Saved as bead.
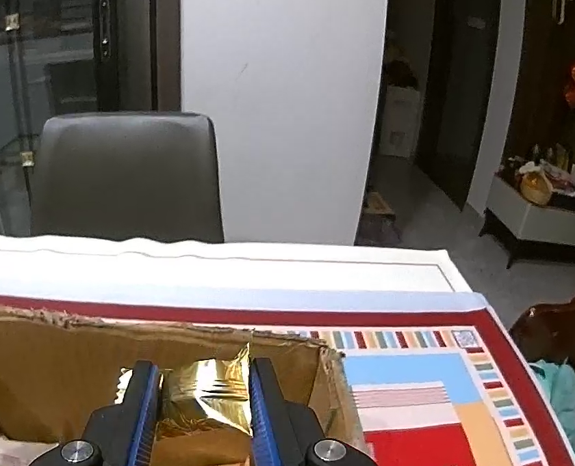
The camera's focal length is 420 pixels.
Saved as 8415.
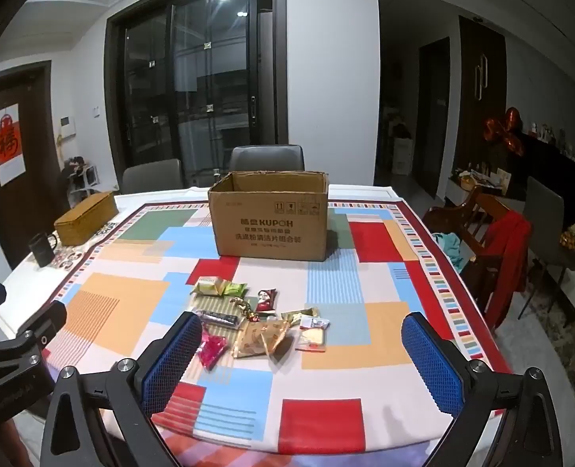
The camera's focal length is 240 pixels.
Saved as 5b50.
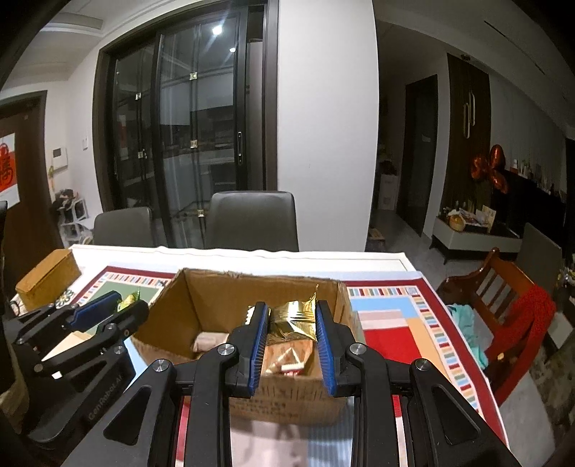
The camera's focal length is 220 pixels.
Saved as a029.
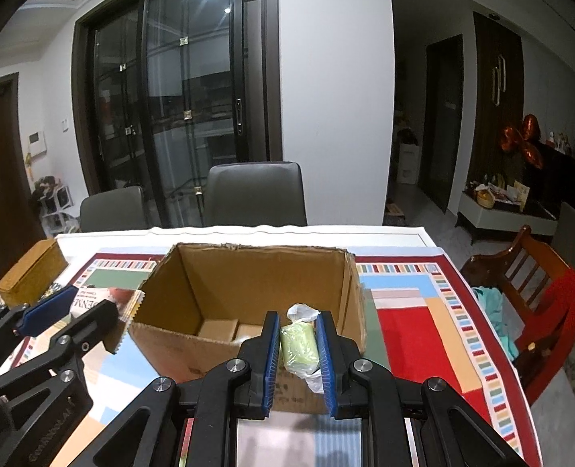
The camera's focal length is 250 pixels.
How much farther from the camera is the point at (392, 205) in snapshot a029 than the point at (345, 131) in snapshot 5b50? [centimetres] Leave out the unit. 88.4
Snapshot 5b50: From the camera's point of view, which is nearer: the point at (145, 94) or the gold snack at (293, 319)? gold snack at (293, 319)
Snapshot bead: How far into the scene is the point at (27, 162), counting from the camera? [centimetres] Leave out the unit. 130.2
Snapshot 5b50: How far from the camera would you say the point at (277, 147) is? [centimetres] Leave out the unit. 118.7
